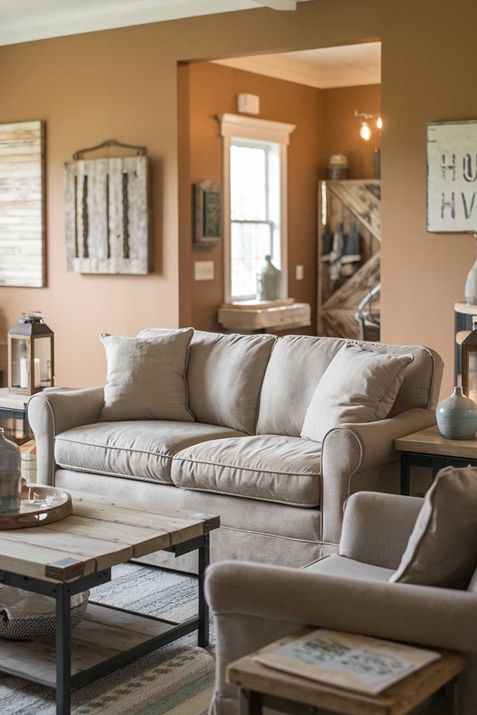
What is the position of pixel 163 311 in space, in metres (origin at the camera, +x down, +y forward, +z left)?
(-0.32, 6.57, 0.52)

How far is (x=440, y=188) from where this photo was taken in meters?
5.43

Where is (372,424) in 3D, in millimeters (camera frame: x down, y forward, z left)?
(248, 3509, -494)

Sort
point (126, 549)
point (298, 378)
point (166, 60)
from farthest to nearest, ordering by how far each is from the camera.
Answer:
point (166, 60) → point (298, 378) → point (126, 549)

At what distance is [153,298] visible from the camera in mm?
6609

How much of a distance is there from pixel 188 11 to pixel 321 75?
8.16 feet

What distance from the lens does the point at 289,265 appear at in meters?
8.40

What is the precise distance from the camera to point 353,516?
272 centimetres

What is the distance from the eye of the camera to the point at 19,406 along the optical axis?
482 centimetres

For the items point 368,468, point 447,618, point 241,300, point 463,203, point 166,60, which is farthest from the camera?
point 241,300

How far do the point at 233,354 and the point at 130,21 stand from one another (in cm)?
312

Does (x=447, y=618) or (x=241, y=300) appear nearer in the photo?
(x=447, y=618)

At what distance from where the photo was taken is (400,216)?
5623 mm

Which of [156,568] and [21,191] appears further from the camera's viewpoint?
[21,191]

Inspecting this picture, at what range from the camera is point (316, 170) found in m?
8.71

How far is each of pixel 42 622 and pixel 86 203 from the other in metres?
4.20

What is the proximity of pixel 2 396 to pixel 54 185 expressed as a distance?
252cm

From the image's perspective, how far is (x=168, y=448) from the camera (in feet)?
13.0

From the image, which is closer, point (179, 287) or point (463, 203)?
point (463, 203)

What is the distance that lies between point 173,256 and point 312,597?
4.63m

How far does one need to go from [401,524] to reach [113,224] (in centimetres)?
445

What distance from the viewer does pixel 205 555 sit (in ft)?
10.6

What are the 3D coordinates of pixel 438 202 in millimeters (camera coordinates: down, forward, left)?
(-892, 5447, -1147)
